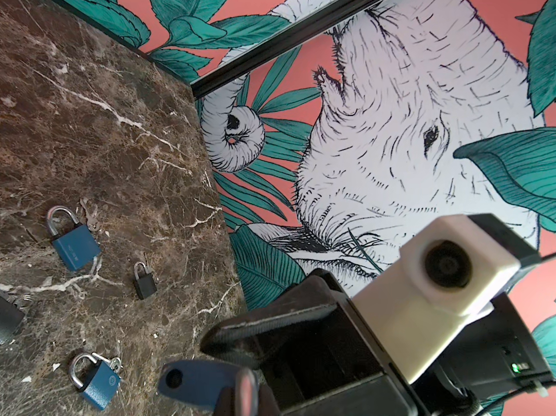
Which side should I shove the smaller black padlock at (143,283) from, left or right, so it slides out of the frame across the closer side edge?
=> right
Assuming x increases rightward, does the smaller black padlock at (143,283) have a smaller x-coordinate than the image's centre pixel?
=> yes
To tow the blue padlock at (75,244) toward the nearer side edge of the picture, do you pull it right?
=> no
